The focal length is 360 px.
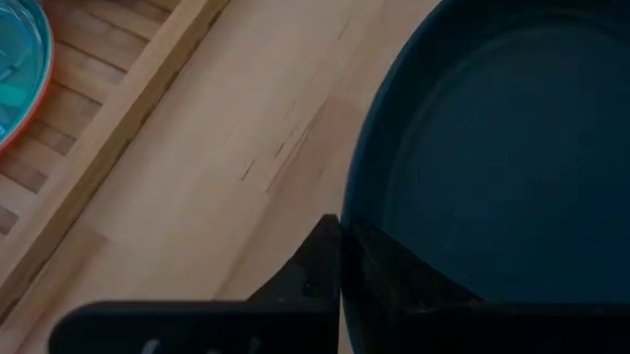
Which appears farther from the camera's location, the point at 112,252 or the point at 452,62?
the point at 112,252

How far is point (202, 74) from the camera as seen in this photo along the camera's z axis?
0.236m

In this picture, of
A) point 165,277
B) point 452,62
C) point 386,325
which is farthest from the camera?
point 165,277

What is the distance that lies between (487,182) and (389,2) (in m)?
0.174

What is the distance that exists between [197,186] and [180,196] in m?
0.011

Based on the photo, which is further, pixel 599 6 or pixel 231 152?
pixel 231 152

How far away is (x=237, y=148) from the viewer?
221mm

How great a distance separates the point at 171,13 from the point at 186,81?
4.4 centimetres

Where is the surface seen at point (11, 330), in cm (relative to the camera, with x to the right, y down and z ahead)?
(-16.5, 8.3, 19.3)

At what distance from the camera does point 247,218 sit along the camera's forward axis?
8.22 inches

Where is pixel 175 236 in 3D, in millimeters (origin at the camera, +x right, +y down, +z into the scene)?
(-81, 35, 207)

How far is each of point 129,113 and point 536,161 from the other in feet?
0.697

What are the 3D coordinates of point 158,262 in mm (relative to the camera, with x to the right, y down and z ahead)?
(-89, 48, 203)

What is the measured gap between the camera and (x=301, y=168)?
0.217 m

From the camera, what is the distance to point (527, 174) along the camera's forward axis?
0.427 feet

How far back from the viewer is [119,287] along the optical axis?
0.653ft

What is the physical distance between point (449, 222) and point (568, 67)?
0.249 ft

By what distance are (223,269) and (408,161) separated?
0.127 metres

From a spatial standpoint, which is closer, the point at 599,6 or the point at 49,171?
the point at 599,6

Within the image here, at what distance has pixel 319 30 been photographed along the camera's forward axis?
0.244m

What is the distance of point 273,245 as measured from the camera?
20.4 centimetres

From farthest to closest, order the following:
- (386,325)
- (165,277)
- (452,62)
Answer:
(165,277), (452,62), (386,325)

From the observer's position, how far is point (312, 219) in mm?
208
